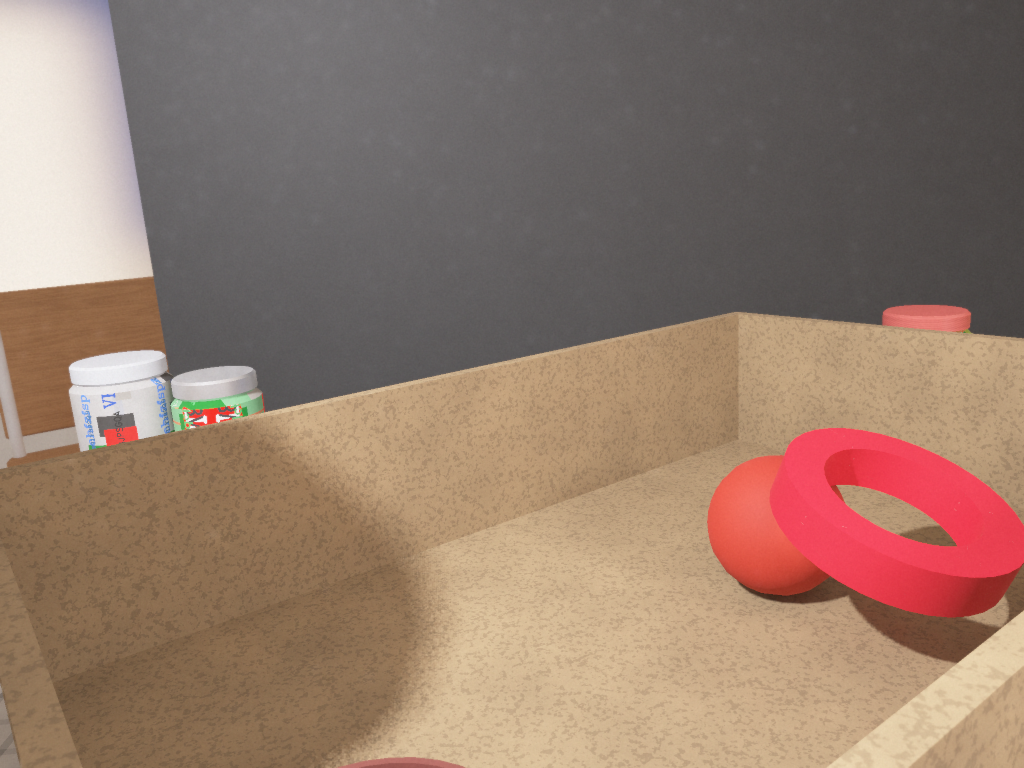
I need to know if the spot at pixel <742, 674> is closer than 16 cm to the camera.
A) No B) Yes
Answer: A)
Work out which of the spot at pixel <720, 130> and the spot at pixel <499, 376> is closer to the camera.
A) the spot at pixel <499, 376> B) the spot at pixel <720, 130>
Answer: A)
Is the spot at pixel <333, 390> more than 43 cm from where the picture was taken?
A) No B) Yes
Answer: B)
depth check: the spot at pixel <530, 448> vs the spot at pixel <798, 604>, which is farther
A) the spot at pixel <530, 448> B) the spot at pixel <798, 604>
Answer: A)
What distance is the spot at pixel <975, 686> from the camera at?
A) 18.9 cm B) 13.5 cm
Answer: A)
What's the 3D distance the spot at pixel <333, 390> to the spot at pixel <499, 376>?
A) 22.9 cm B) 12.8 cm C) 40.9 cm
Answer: C)
